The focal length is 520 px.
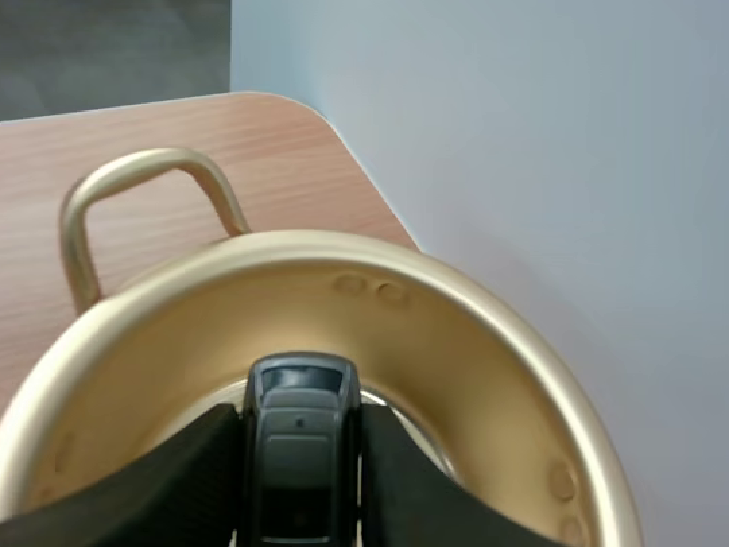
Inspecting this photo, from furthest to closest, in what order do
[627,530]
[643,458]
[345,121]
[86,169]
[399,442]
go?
1. [345,121]
2. [86,169]
3. [643,458]
4. [627,530]
5. [399,442]

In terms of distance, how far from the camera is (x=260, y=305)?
0.537 ft

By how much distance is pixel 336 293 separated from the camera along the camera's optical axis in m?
0.170

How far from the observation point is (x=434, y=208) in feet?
0.853

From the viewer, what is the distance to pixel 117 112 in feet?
0.952

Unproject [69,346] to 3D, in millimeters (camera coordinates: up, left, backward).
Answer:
(-19, 75, -131)

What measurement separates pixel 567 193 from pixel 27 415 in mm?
178

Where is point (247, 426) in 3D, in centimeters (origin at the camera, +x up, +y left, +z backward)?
(-3.2, 2.5, -10.9)

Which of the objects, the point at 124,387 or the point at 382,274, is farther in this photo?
the point at 382,274

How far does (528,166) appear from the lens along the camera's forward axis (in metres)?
0.202

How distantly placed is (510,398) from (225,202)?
110mm

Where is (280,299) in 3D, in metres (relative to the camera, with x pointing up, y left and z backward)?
(-0.008, 0.026, -0.165)

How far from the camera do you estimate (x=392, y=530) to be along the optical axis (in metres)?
0.062

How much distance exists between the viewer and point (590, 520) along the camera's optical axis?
0.137 metres

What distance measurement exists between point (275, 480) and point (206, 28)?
175.6 centimetres

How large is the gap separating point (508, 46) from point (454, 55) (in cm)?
3.0

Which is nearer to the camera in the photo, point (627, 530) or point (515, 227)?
point (627, 530)

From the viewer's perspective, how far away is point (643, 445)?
19.0 cm

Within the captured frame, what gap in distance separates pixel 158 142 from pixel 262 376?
0.217 meters

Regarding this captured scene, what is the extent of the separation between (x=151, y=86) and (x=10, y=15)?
0.463 m

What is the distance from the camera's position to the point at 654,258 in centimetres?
16.7

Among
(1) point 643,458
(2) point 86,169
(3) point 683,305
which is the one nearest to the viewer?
(3) point 683,305

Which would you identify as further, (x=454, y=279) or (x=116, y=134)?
(x=116, y=134)
